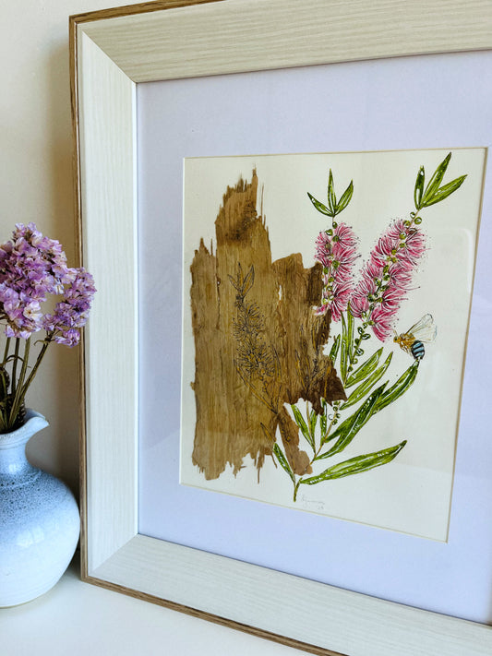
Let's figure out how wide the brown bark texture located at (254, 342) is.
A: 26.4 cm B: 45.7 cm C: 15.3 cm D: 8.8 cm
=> D
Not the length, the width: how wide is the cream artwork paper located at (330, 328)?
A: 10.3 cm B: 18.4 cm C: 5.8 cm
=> B
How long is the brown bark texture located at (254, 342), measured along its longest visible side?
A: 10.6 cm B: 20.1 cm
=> B
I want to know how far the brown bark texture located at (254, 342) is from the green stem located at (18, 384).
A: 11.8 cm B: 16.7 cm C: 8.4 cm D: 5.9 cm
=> B
